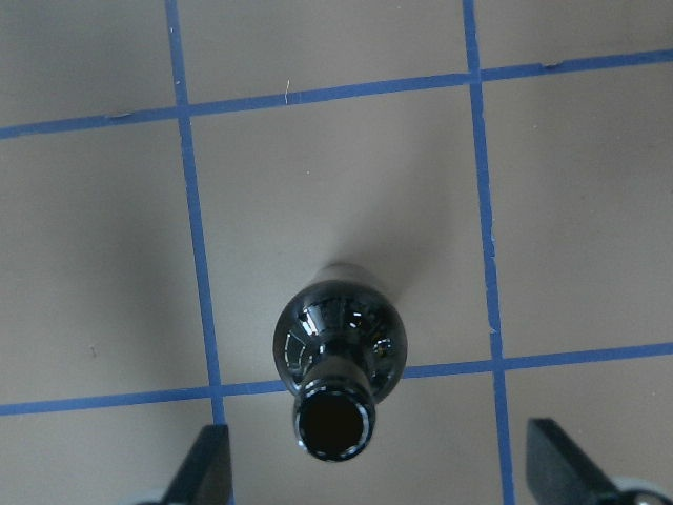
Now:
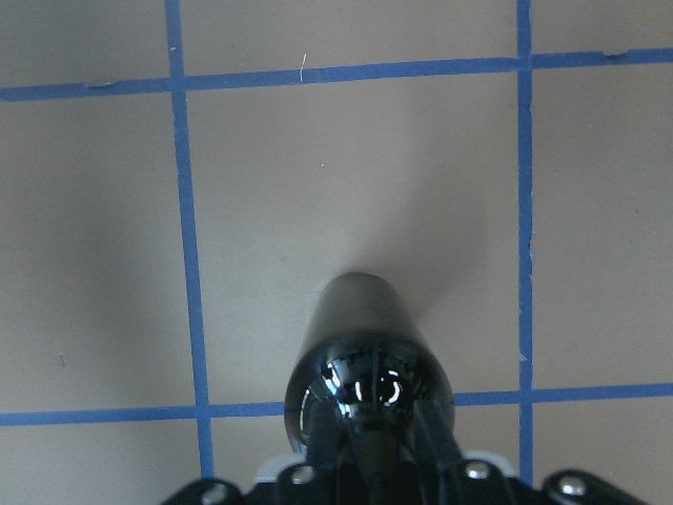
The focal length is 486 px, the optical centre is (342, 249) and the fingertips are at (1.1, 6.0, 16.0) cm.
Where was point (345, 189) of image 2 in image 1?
[328, 192]
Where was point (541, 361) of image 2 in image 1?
[508, 332]
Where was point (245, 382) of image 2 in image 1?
[251, 363]
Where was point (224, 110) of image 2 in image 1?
[223, 131]
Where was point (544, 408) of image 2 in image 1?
[515, 375]
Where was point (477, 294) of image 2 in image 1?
[448, 276]
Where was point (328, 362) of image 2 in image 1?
[304, 308]
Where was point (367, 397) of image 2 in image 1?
[334, 327]
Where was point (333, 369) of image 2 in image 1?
[308, 313]
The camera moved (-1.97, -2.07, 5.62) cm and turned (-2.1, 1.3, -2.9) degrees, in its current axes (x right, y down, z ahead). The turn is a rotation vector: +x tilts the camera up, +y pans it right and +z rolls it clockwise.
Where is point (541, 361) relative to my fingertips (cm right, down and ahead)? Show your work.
In image 1: (508, 332)
Lens distortion: small
With the camera's turn undone = (508, 332) rotated by (2.1, -1.3, 2.9) degrees = (491, 321)
Shift in x = 491 − 541 = -50 px
Pixels from centre = 491 − 342 = 149 px
Depth = (focal length × move right − pixels from centre × move ahead) / shift = (486 × (-1.97) − 149 × 5.62) / (-50) = (-957.42 − 837.38) / (-50) = -1794.8 / (-50) = 35.9 cm
Right of the camera = (x − centre x) × depth / focal length = (541 − 342) × 35.9 / 486 = 14.7 cm
Down from the camera = (y − centre y) × depth / focal length = (361 − 249) × 35.9 / 486 = 8.3 cm
Offset = (right, down, depth) − fingertips = (14.7, 8.3, 35.9) − (1.1, 6.0, 16.0) = (13.6, 2.3, 19.9) cm
Between the fingers? no
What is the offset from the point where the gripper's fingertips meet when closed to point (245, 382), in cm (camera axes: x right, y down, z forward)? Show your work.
In image 1: (251, 363)
Lens distortion: small
With the camera's turn undone = (251, 363) rotated by (2.1, -1.3, 2.9) degrees = (235, 340)
Shift in y = 340 − 382 = -42 px
Pixels from centre = 340 − 249 = 91 px
Depth = (focal length × move down − pixels from centre × move ahead) / shift = (486 × (-2.07) − 91 × 5.62) / (-42) = (-1006.02 − 511.42) / (-42) = -1517.44 / (-42) = 36.1 cm
Right of the camera = (x − centre x) × depth / focal length = (245 − 342) × 36.1 / 486 = -7.2 cm
Down from the camera = (y − centre y) × depth / focal length = (382 − 249) × 36.1 / 486 = 9.9 cm
Offset = (right, down, depth) − fingertips = (-7.2, 9.9, 36.1) − (1.1, 6.0, 16.0) = (-8.3, 3.9, 20.1) cm
Between the fingers? no
